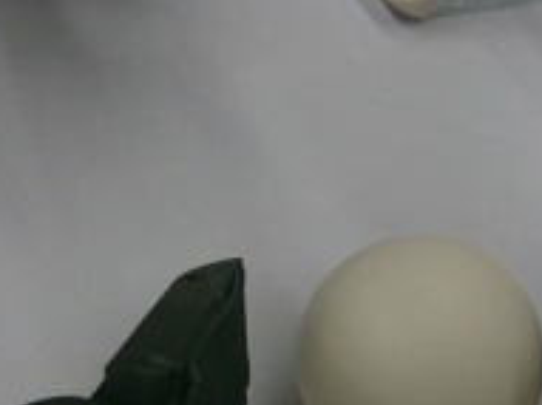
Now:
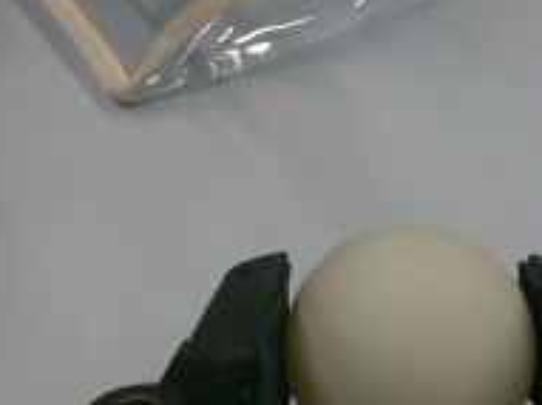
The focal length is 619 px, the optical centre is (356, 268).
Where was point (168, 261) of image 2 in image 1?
[472, 228]
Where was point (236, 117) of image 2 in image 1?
out of view
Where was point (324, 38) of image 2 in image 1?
out of view
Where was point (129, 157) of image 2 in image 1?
[413, 86]
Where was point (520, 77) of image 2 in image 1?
out of view
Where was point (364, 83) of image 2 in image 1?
out of view
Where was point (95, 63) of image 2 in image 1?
out of view
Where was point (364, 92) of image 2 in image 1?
out of view
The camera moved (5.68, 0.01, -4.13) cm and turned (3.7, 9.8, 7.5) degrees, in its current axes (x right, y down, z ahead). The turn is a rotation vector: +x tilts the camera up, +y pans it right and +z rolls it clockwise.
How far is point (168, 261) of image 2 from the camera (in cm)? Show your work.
Same point in image 1: (472, 228)
Lens distortion: small
With the camera's turn undone = (472, 228) rotated by (-3.7, -9.8, -7.5) degrees = (361, 261)
Disparity in x = 361 - 168 = 193 px
Pixels from centre = 361 - 356 = 5 px
Depth = (focal length · move right - pixels from centre · move ahead) / disparity = (619 · 5.68 - 5 · (-4.13)) / 193 = (3515.92 - (-20.65)) / 193 = 3536.57 / 193 = 18.3 cm
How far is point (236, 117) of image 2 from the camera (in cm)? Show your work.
Same point in image 1: out of view, so can't triangulate
Estimated depth ≈ 21.8 cm
